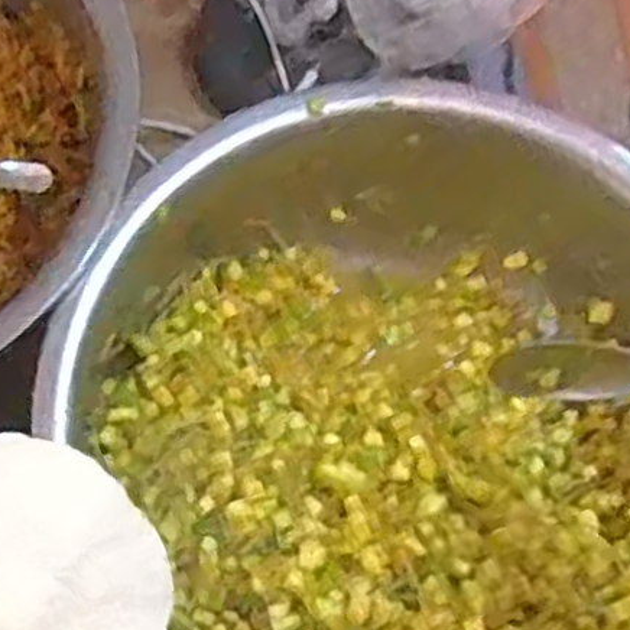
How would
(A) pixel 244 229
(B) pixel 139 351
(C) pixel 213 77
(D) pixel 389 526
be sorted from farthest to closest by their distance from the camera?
1. (C) pixel 213 77
2. (A) pixel 244 229
3. (B) pixel 139 351
4. (D) pixel 389 526

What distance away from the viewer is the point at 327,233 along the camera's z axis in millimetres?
588

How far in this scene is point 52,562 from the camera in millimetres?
305

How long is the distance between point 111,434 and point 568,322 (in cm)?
26.5

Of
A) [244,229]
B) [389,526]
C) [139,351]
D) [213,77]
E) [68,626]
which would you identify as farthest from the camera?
[213,77]

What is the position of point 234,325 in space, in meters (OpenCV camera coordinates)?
(-0.045, 0.006, 0.557)

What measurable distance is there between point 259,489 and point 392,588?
0.254ft

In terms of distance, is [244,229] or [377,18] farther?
[377,18]

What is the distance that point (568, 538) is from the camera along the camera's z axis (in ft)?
1.648

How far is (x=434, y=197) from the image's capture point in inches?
23.15

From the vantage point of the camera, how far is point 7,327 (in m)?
0.456

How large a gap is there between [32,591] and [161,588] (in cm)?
4.5

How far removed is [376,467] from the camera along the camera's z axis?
1.636 ft

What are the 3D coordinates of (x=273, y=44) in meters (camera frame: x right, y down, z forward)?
(-0.027, -0.161, 0.636)

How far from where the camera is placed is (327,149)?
1.859 ft

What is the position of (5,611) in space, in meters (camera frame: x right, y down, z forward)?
(-0.096, 0.092, 0.295)

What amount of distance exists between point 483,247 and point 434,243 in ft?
0.089

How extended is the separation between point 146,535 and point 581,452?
0.312 meters

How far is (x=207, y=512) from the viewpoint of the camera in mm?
472

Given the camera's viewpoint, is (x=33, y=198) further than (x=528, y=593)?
Yes

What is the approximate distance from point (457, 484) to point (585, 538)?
7.2cm

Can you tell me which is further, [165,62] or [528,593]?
[165,62]

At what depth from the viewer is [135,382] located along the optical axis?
52.2 cm
